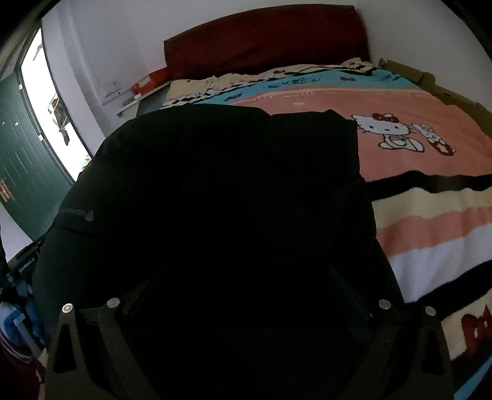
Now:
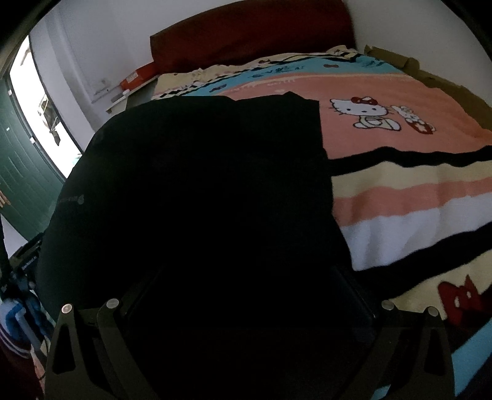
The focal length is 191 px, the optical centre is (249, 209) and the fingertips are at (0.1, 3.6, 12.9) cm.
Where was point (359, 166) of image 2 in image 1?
[388, 192]
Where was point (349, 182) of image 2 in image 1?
[380, 211]
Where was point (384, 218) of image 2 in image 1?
[415, 252]
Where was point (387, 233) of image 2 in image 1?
[417, 267]
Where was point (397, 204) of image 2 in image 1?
[427, 235]
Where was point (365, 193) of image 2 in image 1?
[398, 223]
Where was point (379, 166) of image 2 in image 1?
[409, 192]
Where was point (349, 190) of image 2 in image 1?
[381, 219]
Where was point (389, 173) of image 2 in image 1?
[419, 200]
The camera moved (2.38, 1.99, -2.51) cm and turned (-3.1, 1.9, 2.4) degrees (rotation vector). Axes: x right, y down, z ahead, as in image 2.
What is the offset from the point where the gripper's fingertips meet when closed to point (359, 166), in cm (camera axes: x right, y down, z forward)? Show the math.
In image 1: (388, 192)
Lens distortion: too large to triangulate
Estimated depth ≈ 23.9 cm
Right of the camera ≈ 15.9 cm
Down from the camera ≈ -6.2 cm
From the fingertips = (right, down, depth) - fingertips = (15.9, -6.2, 23.9) - (0.1, 3.6, 12.9) = (15.8, -9.8, 11.0) cm
Would the fingertips close on that exact spot? no
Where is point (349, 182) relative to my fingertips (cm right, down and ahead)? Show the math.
In image 1: (380, 211)
Lens distortion: too large to triangulate
Estimated depth ≈ 22.6 cm
Right of the camera ≈ 13.2 cm
Down from the camera ≈ -3.5 cm
From the fingertips = (right, down, depth) - fingertips = (13.2, -3.5, 22.6) - (0.1, 3.6, 12.9) = (13.1, -7.1, 9.7) cm
Would the fingertips close on that exact spot? no
